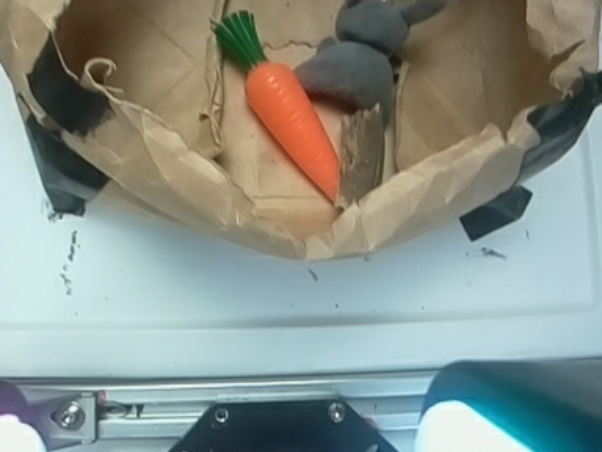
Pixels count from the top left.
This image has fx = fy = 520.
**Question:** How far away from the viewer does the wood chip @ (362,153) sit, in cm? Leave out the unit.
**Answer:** 28.6

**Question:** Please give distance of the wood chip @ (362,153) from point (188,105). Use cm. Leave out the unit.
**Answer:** 10.2

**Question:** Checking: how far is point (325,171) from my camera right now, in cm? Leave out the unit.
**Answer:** 29.0

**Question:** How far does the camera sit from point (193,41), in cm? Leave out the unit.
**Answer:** 29.8

